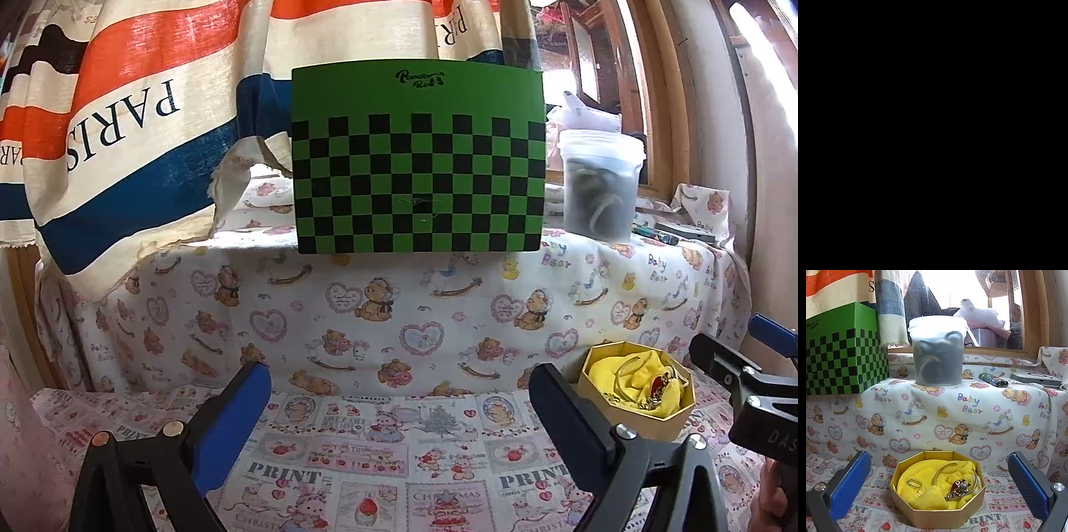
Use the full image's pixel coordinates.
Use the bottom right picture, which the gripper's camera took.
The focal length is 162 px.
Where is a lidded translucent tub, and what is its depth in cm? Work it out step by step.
Position in the image: (937, 351)
Opposite edges: (913, 351), (964, 351)
Apparent size = 964 − 913 = 51 px
Physical size ≈ 7.6 cm
Depth = focal length × physical size ÷ apparent size = 162 × 7.6 ÷ 51 = 24.1 cm
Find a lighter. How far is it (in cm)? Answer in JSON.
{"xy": [994, 380], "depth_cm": 24.0}
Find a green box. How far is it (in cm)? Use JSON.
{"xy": [835, 354], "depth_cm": 18.7}
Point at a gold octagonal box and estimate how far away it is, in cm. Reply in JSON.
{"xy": [939, 511], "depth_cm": 13.9}
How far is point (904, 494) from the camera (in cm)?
16.9
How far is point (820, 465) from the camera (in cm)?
23.6
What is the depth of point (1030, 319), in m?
0.318
